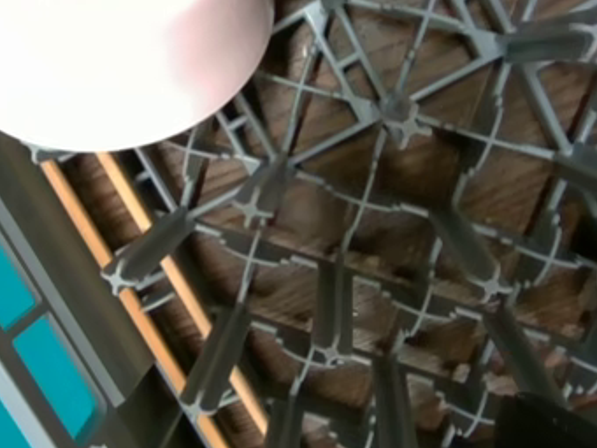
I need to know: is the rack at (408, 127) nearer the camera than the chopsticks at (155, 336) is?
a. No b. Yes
b. Yes
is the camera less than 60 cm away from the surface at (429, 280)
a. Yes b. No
a. Yes
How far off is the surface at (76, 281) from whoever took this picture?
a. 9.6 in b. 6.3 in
a. 9.6 in
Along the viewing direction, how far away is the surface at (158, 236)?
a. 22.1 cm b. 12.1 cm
a. 22.1 cm
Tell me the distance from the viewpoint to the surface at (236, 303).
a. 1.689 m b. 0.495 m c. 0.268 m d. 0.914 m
c. 0.268 m
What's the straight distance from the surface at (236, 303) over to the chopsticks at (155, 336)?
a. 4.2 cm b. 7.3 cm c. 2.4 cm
a. 4.2 cm
